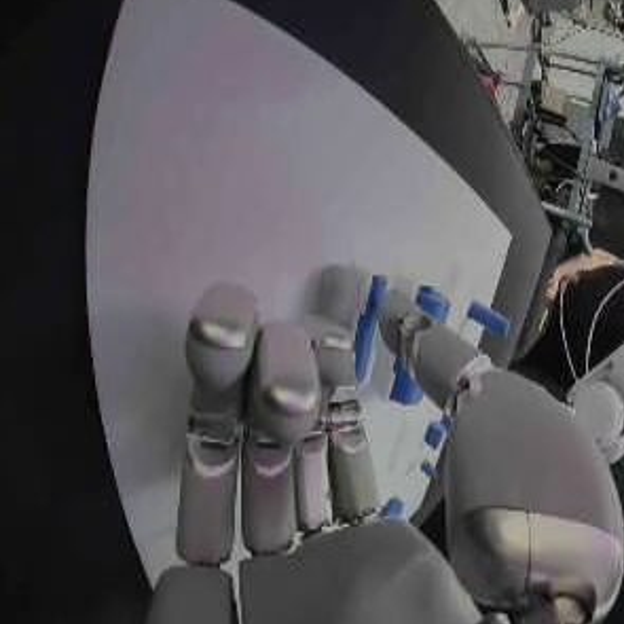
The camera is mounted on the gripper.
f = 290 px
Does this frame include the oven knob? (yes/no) No
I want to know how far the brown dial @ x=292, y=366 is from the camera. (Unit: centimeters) Not visible
